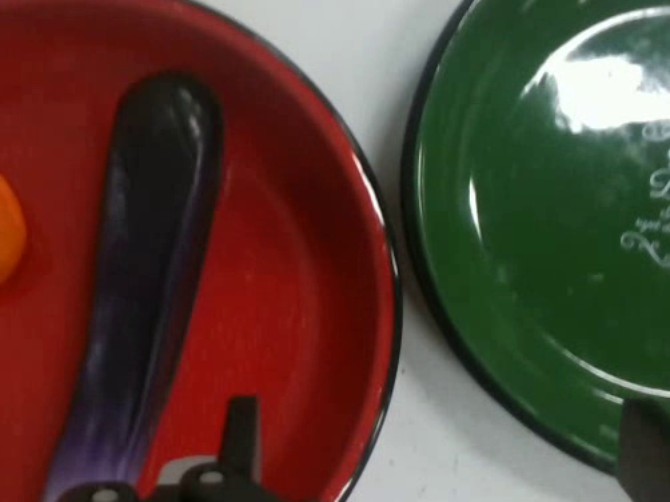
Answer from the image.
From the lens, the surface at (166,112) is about 11.0 in away.
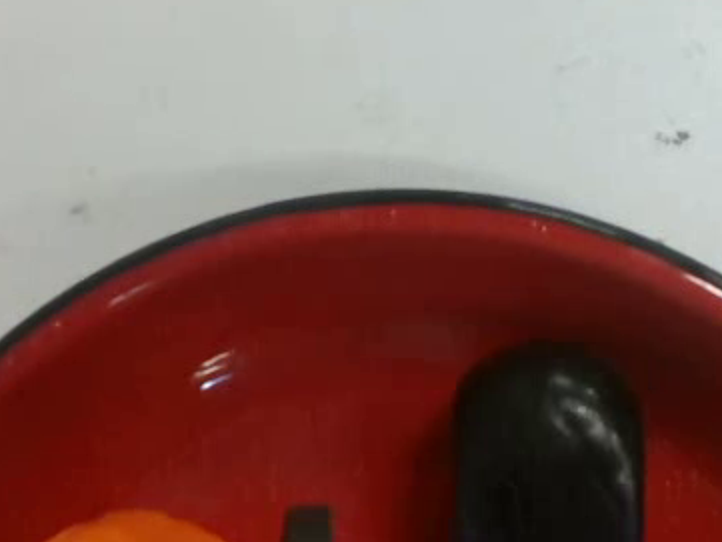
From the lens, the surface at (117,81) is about 11.6 in away.
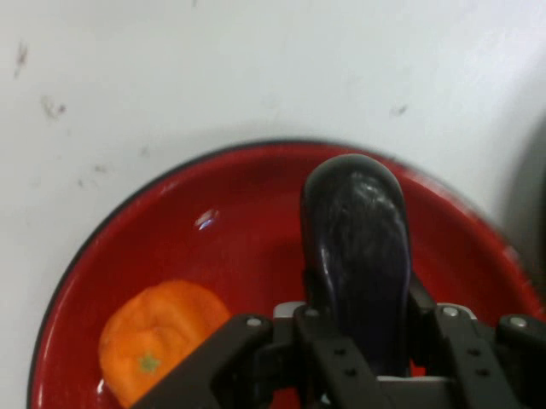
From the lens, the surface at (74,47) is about 11.7 in away.
